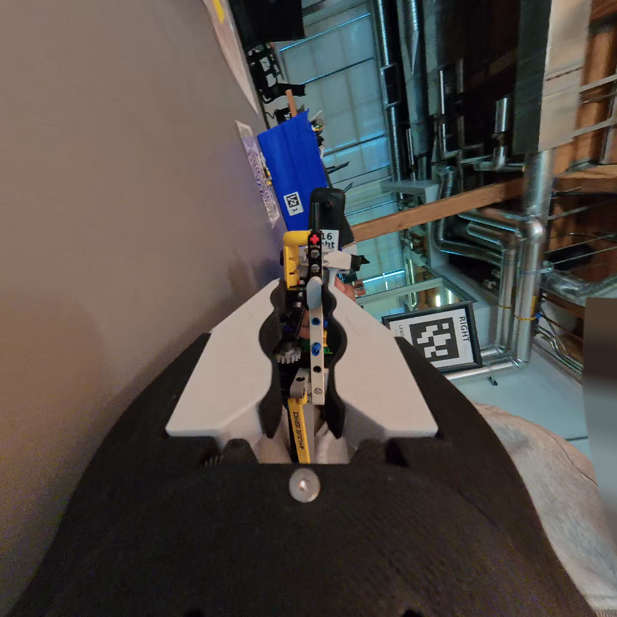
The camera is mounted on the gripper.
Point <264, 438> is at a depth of 18.9 cm.
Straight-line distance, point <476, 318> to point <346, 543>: 381.2 cm.
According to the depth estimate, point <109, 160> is 10.9 cm from the camera.
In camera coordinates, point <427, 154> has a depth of 481.5 cm.
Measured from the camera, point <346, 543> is 4.3 cm away.
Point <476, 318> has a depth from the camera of 323.0 cm.
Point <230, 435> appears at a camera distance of 6.4 cm.
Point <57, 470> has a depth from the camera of 6.5 cm.
